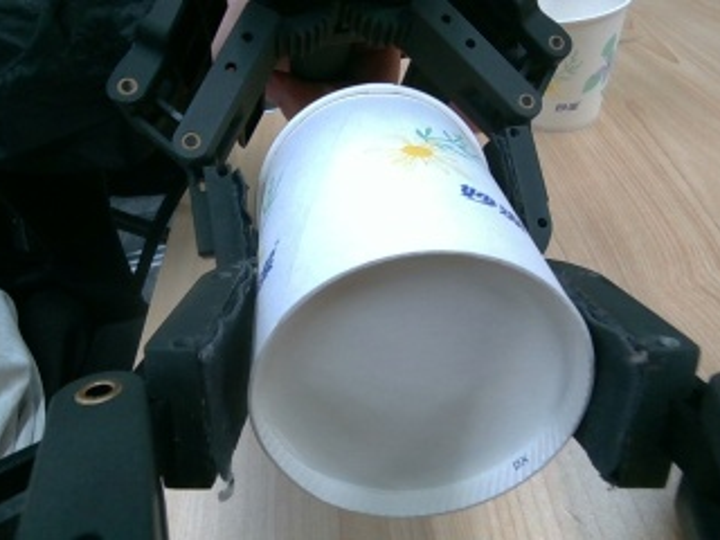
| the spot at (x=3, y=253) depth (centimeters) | 35.3 |
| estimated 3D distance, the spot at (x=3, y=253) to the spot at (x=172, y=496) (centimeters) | 24.6 |
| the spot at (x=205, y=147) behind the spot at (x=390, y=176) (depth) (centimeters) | 4.7 |
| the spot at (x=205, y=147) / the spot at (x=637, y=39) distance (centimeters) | 42.3 |
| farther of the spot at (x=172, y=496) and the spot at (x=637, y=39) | spot at (x=637, y=39) |
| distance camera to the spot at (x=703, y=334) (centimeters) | 22.2 |
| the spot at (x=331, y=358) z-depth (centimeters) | 7.2 |
